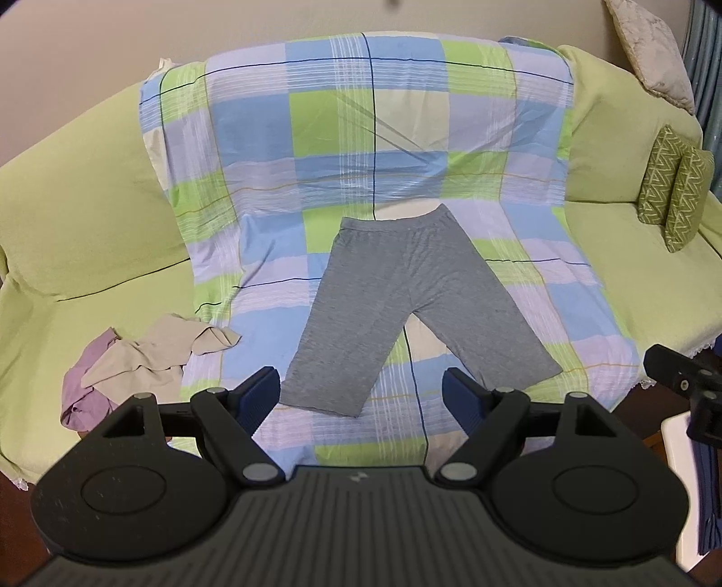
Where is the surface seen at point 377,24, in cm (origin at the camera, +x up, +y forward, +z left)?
(69.5, 65.9, -4.2)

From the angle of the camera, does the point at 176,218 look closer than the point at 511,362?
No

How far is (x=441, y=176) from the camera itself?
2.422 ft

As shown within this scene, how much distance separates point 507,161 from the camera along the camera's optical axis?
724 millimetres

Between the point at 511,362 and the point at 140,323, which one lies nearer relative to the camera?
the point at 511,362

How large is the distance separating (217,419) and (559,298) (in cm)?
69.8

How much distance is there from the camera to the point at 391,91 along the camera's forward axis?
583 mm

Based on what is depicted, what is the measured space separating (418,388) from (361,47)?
657 mm

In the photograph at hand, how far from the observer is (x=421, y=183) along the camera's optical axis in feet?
2.447

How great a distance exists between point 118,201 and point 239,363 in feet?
1.607

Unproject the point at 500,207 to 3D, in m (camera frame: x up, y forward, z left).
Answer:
(0.221, 0.790, -0.358)

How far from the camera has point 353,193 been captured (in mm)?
746

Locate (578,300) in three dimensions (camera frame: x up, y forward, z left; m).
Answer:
(-0.015, 0.604, -0.462)

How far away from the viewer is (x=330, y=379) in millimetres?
541

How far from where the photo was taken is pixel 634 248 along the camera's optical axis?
2.551ft

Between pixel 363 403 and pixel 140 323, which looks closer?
pixel 363 403

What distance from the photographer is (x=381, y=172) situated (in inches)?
28.02

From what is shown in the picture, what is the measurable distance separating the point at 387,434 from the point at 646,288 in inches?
32.57

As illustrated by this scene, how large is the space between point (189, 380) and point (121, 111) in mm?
580

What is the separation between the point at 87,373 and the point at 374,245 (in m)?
0.703

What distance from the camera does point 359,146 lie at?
2.145 feet
